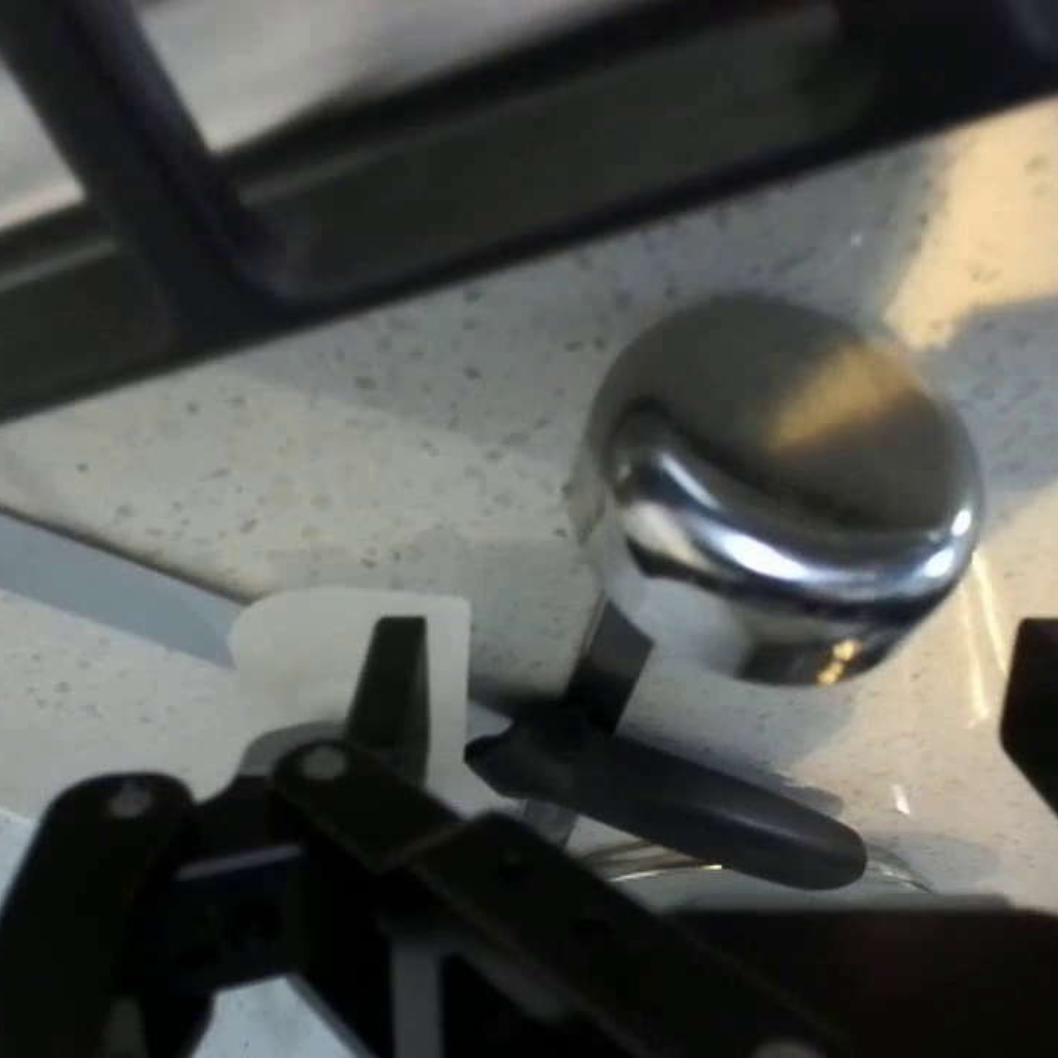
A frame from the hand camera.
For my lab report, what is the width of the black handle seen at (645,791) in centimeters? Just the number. 2.3
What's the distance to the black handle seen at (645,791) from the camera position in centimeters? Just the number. 28.2
